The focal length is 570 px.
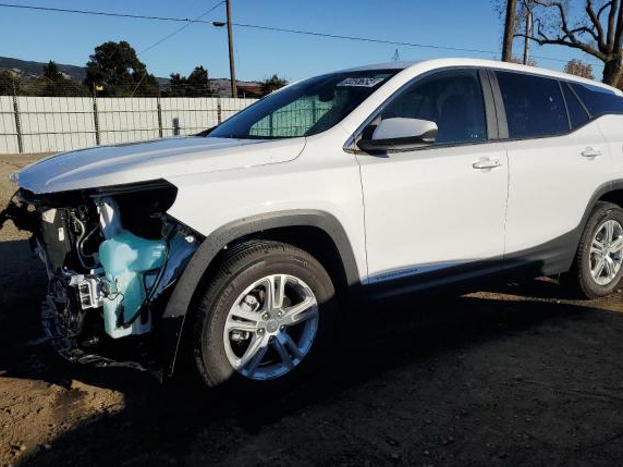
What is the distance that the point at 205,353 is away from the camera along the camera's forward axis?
2.87 metres

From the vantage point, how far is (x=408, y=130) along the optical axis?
314 centimetres

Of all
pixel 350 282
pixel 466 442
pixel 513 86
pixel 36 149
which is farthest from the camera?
pixel 36 149

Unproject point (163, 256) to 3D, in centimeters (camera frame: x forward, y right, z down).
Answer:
(279, -72, 11)

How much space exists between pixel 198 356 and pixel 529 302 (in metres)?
3.06

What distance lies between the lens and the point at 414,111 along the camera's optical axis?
365 centimetres

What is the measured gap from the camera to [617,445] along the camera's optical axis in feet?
8.71

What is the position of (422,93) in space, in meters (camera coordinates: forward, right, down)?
(3.66, 0.71, -0.90)

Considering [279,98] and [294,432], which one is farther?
[279,98]

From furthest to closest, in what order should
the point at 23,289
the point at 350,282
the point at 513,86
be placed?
the point at 23,289 → the point at 513,86 → the point at 350,282

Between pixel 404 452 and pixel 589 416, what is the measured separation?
3.45 ft

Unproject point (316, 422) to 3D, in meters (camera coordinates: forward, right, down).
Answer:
(2.91, 0.03, 0.97)

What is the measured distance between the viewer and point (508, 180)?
380 cm

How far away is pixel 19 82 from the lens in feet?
97.0

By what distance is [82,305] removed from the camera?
2.69m

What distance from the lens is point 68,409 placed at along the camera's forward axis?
122 inches

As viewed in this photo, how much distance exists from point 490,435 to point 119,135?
23877 mm

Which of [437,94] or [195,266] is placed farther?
[437,94]

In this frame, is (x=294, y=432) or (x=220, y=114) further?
(x=220, y=114)

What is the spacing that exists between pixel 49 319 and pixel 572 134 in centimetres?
378

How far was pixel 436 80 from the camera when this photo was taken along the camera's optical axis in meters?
3.72

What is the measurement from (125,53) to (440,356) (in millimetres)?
51289

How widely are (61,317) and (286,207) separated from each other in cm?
125
